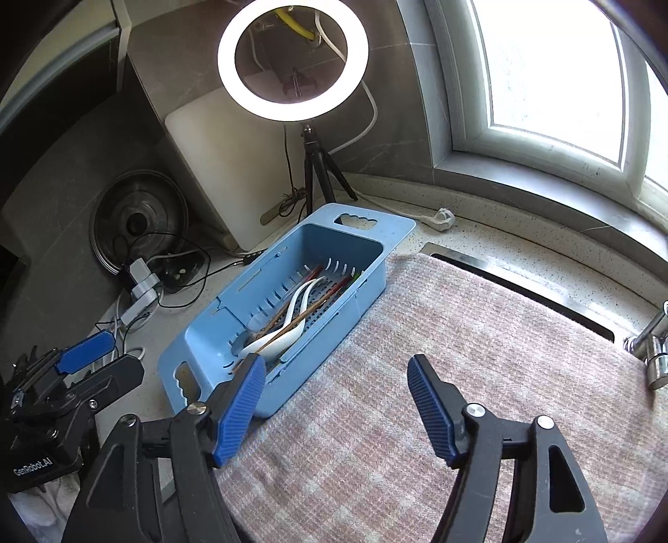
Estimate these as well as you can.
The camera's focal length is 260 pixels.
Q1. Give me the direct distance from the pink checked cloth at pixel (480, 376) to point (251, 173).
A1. Estimated: 53.6 centimeters.

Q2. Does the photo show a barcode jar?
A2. Nope

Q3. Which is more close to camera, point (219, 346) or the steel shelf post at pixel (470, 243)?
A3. I'd need a view that shows the steel shelf post, and this one doesn't.

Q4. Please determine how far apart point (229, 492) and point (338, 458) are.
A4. 13.6 centimeters

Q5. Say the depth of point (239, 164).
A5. I'd say 46.2 centimeters.

